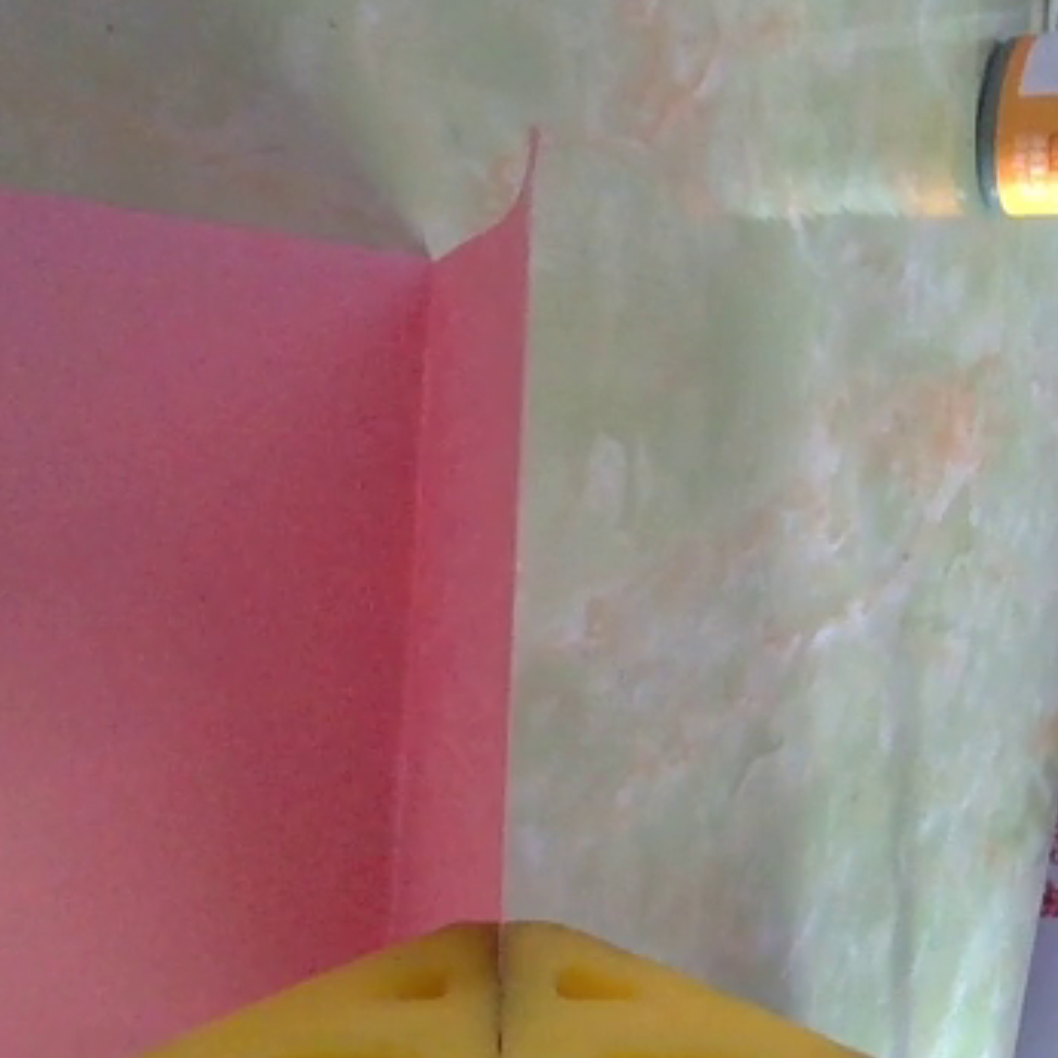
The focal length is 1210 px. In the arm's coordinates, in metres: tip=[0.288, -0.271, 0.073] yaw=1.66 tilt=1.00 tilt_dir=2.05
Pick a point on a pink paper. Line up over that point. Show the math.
Pink paper: at (62, 539)
Going straight down, the gripper lands at: (49, 750)
Gap right in the image: about 0.003 m
Gap up in the image: about 0.023 m
Image right, in the arm's axes = (cos(yaw), sin(yaw)) = (cos(1.66), sin(1.66)) = (-0.089, 0.996)
Image up, in the arm's axes = (-sin(yaw), cos(yaw)) = (-0.996, -0.089)
Move = gap right * image right + gap up * image up = 0.003 * (-0.089, 0.996) + 0.023 * (-0.996, -0.089) = (-0.023, 0.001) m
New position = tip + move = (0.288, -0.271) + (-0.023, 0.001) = (0.265, -0.270) m
Length of the move = sqrt((-0.023)^2 + 0.001^2) = 0.023 m
Lined up before moving (within 0.02 m)? 0.023 >= 0.02, so no
